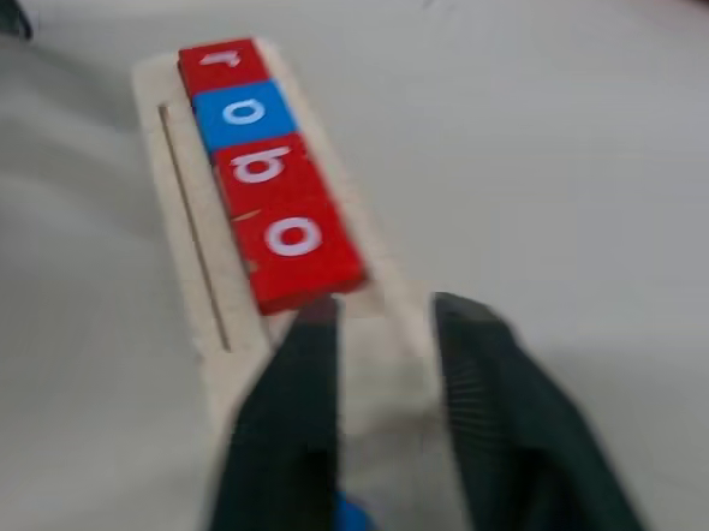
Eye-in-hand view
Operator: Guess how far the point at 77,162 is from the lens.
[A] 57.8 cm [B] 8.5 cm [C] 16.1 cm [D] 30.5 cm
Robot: C
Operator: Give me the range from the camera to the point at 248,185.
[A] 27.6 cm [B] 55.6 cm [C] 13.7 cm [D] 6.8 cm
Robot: C
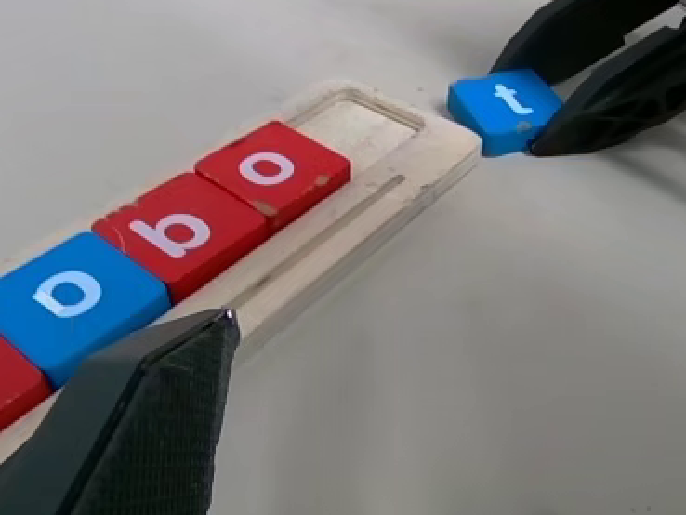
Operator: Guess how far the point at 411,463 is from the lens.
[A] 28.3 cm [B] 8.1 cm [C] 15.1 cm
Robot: C
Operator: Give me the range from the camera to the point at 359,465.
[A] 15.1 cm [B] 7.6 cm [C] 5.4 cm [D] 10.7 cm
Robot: A
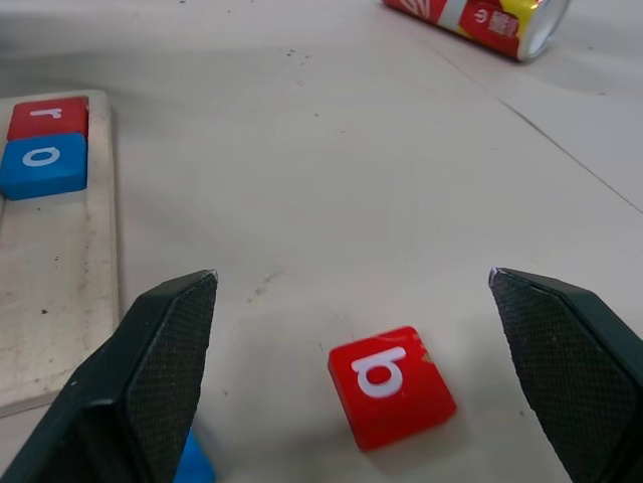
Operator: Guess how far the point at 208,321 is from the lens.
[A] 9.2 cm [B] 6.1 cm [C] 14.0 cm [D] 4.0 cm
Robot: A
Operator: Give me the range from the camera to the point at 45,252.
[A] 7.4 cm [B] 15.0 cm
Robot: B
